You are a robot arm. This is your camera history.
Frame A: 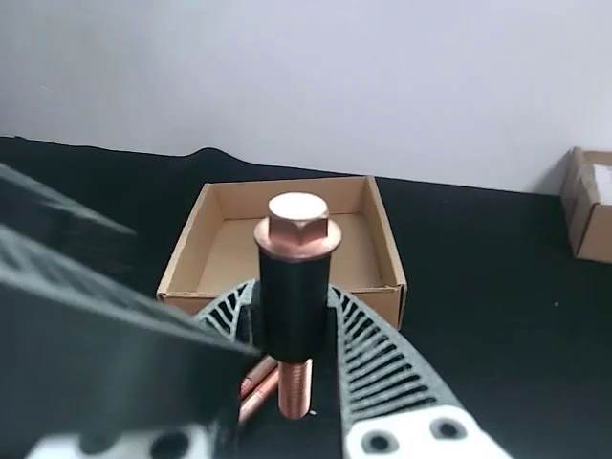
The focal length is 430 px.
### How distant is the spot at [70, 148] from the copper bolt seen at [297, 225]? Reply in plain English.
The copper bolt seen at [297, 225] and the spot at [70, 148] are 58.4 centimetres apart.

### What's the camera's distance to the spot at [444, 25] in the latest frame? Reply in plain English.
The camera is separated from the spot at [444, 25] in the latest frame by 37.8 centimetres.

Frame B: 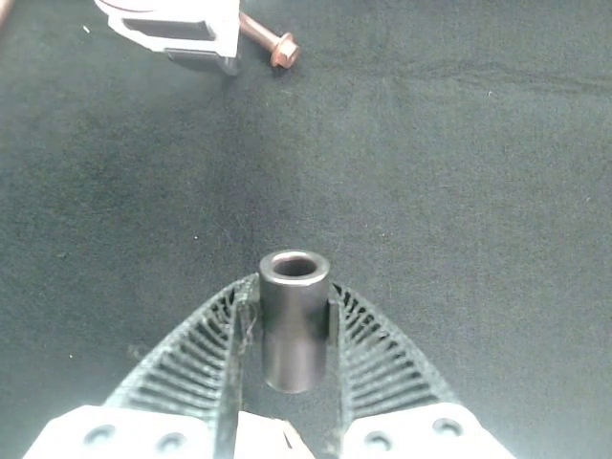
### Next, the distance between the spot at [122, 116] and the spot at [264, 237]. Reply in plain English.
The distance of the spot at [122, 116] from the spot at [264, 237] is about 10.4 centimetres.

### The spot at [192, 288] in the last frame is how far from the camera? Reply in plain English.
The distance from the camera to the spot at [192, 288] in the last frame is 23.5 centimetres.

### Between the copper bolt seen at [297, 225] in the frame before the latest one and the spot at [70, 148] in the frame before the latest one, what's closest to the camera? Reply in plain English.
Comparing the copper bolt seen at [297, 225] in the frame before the latest one with the spot at [70, 148] in the frame before the latest one, the nearer to the camera is the copper bolt seen at [297, 225] in the frame before the latest one.

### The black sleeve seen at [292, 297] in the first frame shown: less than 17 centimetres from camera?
yep

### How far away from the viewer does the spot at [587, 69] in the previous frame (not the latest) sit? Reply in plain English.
The range from the camera to the spot at [587, 69] in the previous frame (not the latest) is 36.1 centimetres.

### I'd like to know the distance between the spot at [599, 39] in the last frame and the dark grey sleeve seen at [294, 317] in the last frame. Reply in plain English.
The real-world distance between the spot at [599, 39] in the last frame and the dark grey sleeve seen at [294, 317] in the last frame is approximately 31.2 centimetres.

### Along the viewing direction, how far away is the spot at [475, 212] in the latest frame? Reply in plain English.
Looking through the camera, the spot at [475, 212] in the latest frame is about 26.4 centimetres away.

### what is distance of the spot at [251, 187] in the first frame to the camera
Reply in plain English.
Along the camera's viewing axis, the spot at [251, 187] in the first frame is 39.0 centimetres out.

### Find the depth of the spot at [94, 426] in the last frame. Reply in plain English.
The distance from the camera to the spot at [94, 426] in the last frame is 7.5 centimetres.

